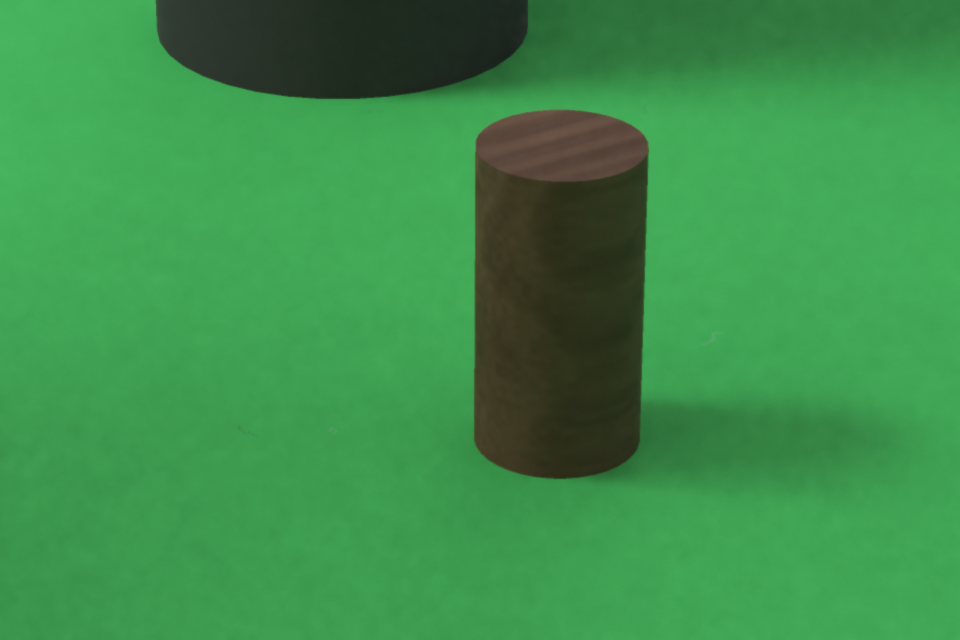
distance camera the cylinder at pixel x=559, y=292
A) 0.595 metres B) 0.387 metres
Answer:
A
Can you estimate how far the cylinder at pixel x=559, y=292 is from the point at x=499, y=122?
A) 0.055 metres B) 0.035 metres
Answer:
B
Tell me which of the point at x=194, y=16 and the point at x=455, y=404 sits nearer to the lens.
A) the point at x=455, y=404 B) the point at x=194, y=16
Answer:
A
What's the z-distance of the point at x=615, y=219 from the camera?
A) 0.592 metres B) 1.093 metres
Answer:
A
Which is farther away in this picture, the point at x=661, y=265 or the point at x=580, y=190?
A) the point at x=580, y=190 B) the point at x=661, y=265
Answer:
B
